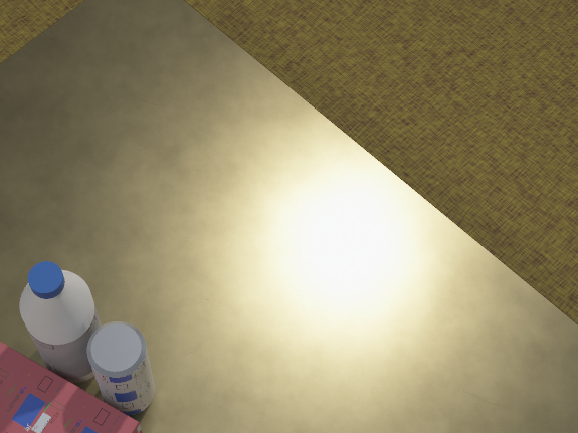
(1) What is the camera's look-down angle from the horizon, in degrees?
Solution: 63
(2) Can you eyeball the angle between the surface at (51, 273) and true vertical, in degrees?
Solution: 90
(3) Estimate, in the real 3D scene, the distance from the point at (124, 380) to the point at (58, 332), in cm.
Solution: 7.3
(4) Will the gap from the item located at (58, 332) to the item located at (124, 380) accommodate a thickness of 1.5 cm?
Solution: no
